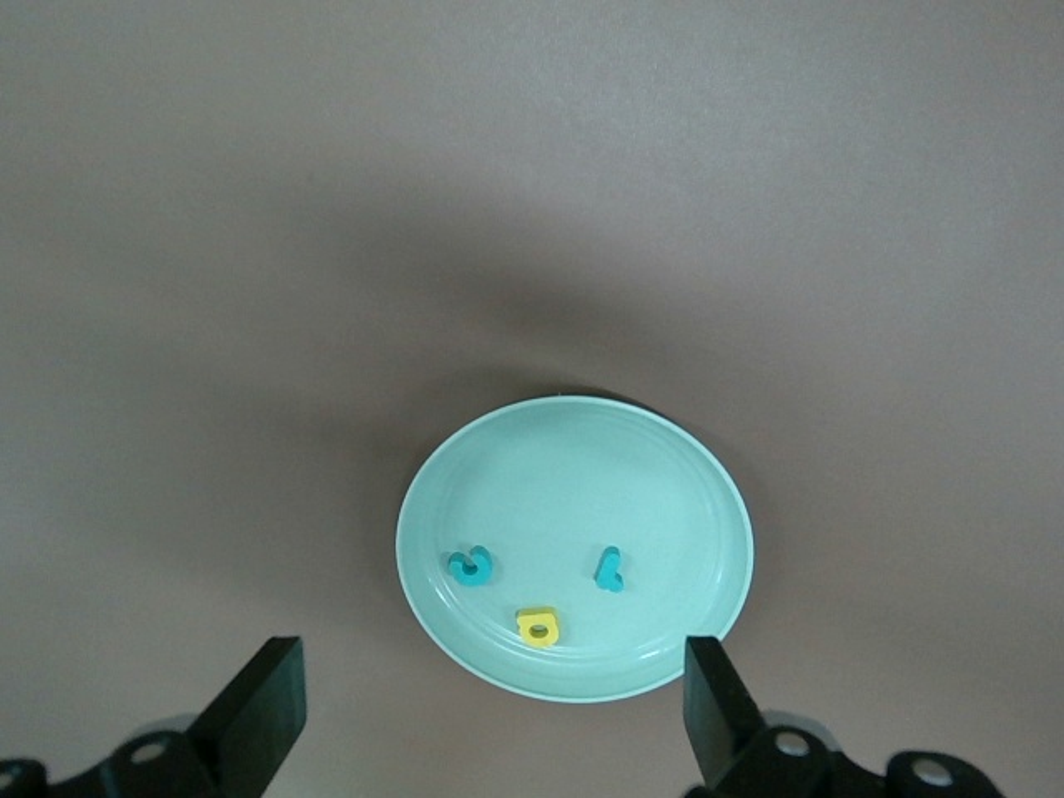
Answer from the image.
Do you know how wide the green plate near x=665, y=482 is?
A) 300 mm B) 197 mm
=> B
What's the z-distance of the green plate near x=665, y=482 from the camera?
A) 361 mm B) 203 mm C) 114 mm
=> A
